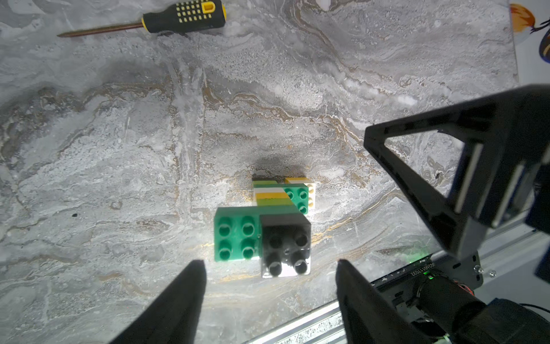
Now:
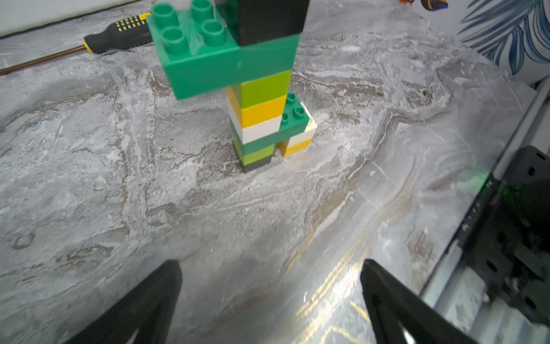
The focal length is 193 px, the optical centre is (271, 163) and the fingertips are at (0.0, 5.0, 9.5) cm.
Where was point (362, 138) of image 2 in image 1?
[357, 201]
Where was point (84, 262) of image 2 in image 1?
[153, 228]
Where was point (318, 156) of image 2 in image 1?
[318, 205]
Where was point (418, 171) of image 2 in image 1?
[381, 238]
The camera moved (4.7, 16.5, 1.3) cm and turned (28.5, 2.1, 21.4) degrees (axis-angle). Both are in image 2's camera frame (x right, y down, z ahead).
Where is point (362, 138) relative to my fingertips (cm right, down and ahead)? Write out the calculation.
Same point in image 1: (357, 201)
Lens distortion: small
Corrected for the turn = (357, 201) rotated by (-28.5, -2.1, -21.4) degrees = (395, 273)
Disparity in y = 273 - 138 = 135 px
Pixels from centre = 273 - 163 = 110 px
Depth = (focal length * move down - pixels from centre * move ahead) / disparity = (193 * 16.5 - 110 * 1.3) / 135 = (3184.5 - 143) / 135 = 3041.5 / 135 = 22.5 cm
Right of the camera ~ 10.7 cm
Down from the camera ~ -2.7 cm
Offset = (right, down, depth) - fingertips = (10.7, -2.7, 22.5) - (0.0, 5.0, 9.5) = (10.7, -7.7, 13.0) cm
If I closed now, would that point be between the fingertips? no
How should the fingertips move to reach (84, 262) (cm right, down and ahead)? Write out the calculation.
Same point in image 1: (153, 228)
Lens distortion: small
Corrected for the turn = (153, 228) rotated by (-28.5, -2.1, -21.4) degrees = (154, 447)
Disparity in y = 447 - 262 = 185 px
Pixels from centre = 447 - 163 = 284 px
Depth = (focal length * move down - pixels from centre * move ahead) / disparity = (193 * 16.5 - 284 * 1.3) / 185 = (3184.5 - 369.2) / 185 = 2815.3 / 185 = 15.2 cm
Right of the camera ~ -14.8 cm
Down from the camera ~ 7.4 cm
Offset = (right, down, depth) - fingertips = (-14.8, 7.4, 15.2) - (0.0, 5.0, 9.5) = (-14.8, 2.4, 5.7) cm
If I closed now, would that point be between the fingertips? no
